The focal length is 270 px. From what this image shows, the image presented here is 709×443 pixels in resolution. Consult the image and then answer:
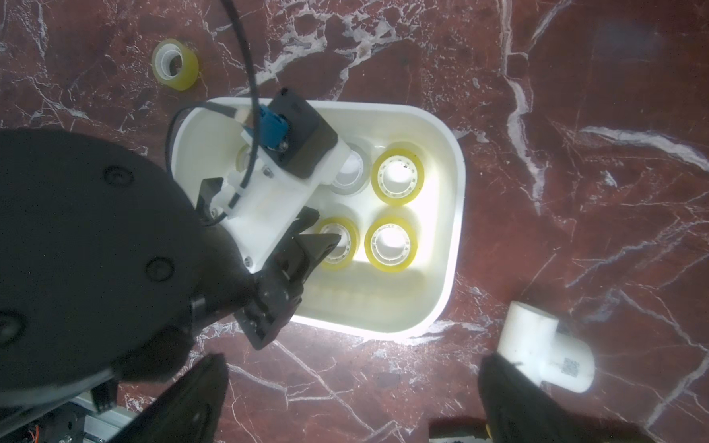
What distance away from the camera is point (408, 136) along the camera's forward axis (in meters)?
0.235

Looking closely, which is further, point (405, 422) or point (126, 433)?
point (405, 422)

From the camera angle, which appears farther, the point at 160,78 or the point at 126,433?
the point at 160,78

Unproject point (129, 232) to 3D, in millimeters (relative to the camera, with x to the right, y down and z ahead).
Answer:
(-60, 3, 70)

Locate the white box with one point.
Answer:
[450,210]

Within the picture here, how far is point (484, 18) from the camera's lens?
0.239 m

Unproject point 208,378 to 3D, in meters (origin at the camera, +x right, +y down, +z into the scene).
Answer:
(-0.046, 0.046, 0.085)

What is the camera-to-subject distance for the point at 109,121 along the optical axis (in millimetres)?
325

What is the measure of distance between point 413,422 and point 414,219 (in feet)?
0.622

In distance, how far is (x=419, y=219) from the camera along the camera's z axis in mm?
257

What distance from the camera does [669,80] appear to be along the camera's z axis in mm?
216

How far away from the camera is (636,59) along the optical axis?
0.219 m

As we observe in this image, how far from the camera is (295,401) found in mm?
298

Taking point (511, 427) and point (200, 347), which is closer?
point (511, 427)

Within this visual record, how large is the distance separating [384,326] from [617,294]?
20.1 cm

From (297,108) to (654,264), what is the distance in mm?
304

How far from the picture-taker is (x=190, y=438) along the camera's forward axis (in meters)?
0.079

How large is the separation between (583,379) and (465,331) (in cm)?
8.7
